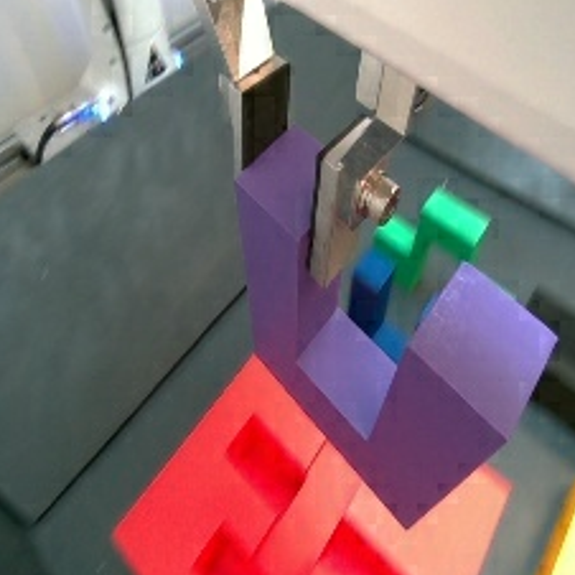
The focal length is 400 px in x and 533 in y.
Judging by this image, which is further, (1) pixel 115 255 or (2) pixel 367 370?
(1) pixel 115 255

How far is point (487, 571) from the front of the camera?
1.135 ft

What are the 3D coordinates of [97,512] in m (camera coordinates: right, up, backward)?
(-0.183, -0.163, -0.369)

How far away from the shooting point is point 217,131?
486mm

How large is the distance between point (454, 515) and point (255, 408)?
0.579ft

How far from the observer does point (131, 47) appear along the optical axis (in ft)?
1.69

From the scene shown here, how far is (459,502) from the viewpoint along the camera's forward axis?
0.32 m

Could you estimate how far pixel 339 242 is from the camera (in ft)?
0.45

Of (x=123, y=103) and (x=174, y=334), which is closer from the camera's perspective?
(x=174, y=334)

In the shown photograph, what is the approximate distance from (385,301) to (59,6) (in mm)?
826

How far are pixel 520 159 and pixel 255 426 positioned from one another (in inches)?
18.83

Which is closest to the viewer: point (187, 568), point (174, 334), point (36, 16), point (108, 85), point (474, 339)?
point (474, 339)

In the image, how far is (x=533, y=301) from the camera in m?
0.46

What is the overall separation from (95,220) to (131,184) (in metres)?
0.05

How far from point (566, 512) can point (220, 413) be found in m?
0.32

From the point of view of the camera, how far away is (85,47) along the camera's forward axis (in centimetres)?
87.6

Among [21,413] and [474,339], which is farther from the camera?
[21,413]

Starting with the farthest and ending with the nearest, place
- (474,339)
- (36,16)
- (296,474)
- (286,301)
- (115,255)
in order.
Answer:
(36,16) > (115,255) > (296,474) > (286,301) > (474,339)

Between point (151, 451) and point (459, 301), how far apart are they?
1.171 feet

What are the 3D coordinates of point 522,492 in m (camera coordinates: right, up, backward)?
(0.222, -0.145, -0.380)

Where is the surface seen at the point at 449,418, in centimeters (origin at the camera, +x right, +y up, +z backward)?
(5.0, -3.0, -12.4)

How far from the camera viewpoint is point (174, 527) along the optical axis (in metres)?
0.31

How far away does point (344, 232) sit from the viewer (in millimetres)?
138
